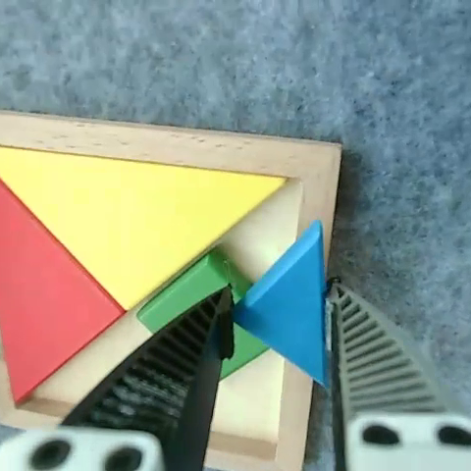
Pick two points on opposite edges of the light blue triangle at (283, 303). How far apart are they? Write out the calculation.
Physical size ≈ 2.3 cm
Edge pixels: (236, 305), (324, 303)
Apparent size = √((324 − 236)² + (305 − 303)²) = 88 px
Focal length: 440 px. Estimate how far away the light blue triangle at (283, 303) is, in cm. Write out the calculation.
Depth = focal length × physical size / apparent size = 440 × 2.3 / 88 = 11.5 cm
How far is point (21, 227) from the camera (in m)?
0.14
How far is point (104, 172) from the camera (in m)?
0.13
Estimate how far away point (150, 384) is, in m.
0.09
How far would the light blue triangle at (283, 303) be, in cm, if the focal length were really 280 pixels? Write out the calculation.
Depth = focal length × physical size / apparent size = 280 × 2.3 / 88 = 7.3 cm
